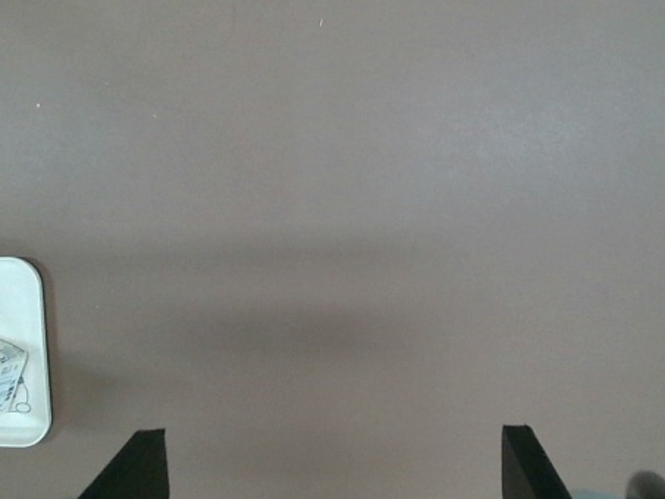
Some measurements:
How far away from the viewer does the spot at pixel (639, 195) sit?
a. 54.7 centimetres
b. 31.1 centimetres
a.
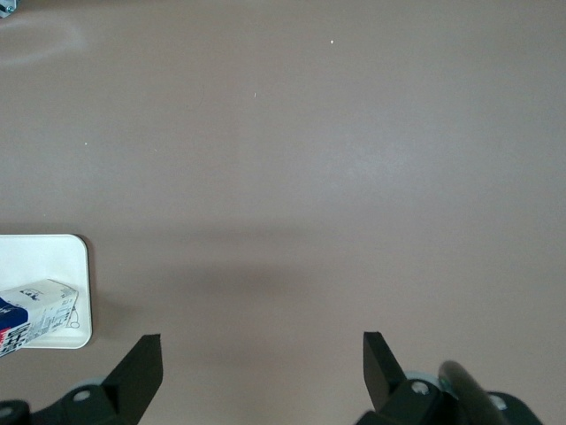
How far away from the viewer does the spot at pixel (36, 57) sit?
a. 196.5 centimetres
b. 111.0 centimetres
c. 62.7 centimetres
c.
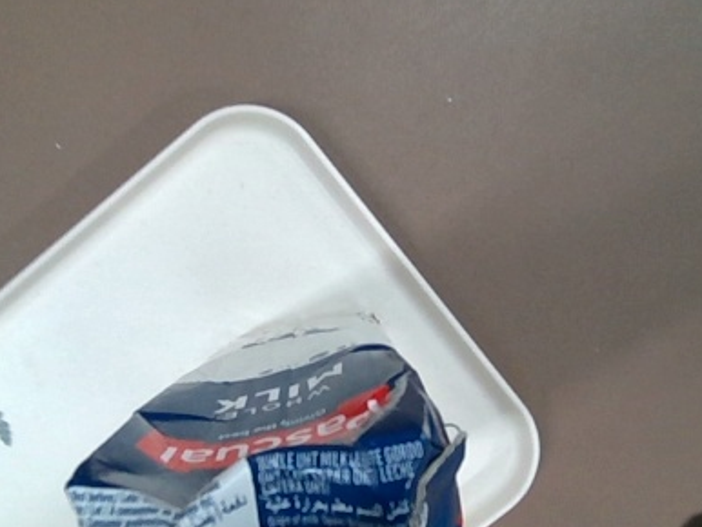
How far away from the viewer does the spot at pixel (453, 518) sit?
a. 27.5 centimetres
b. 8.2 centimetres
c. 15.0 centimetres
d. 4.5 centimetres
c.
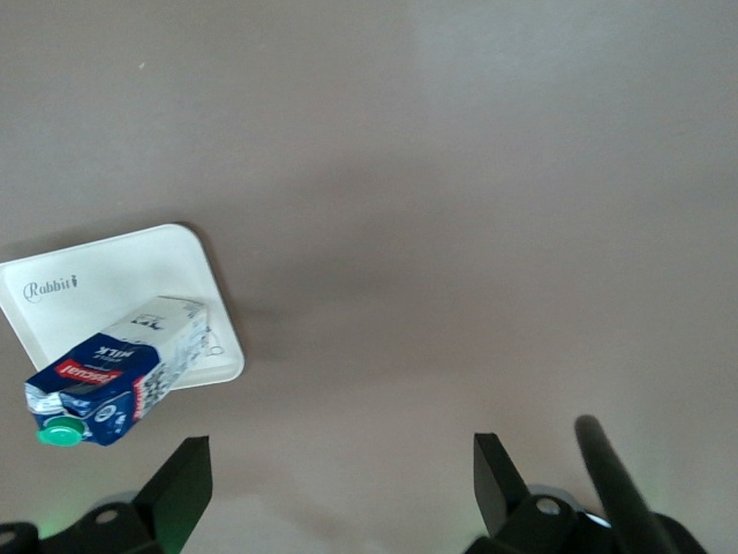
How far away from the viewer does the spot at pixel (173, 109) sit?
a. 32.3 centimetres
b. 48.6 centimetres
b.
